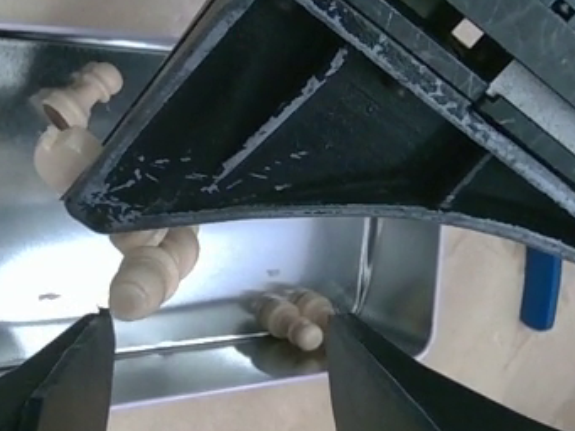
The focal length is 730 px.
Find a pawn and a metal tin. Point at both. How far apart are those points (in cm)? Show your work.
Pawn: pixel (68, 103), depth: about 24.6 cm
Metal tin: pixel (17, 266), depth: about 25.4 cm
Gap in the image plane: about 5.9 cm
Depth gap = 25.4 - 24.6 = 0.8 cm
Straight-line distance = sqrt(gap in the image plane^2 + depth gap^2) = sqrt(5.9^2 + 0.8^2) = 6.0 cm
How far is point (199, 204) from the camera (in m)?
0.167
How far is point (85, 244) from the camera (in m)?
0.265
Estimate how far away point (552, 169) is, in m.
0.145
